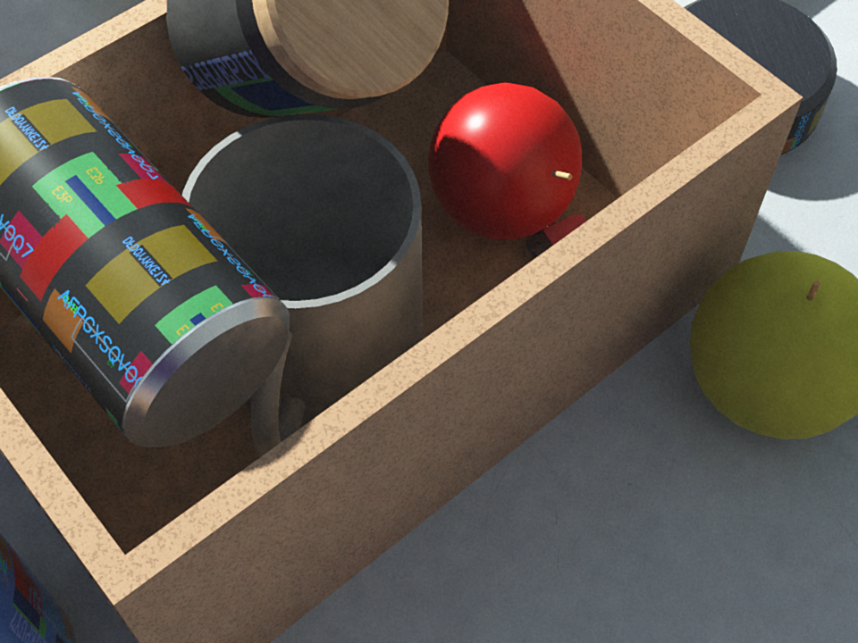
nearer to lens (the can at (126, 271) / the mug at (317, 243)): The can
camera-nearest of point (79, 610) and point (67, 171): Point (67, 171)
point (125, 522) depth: 48.5 cm
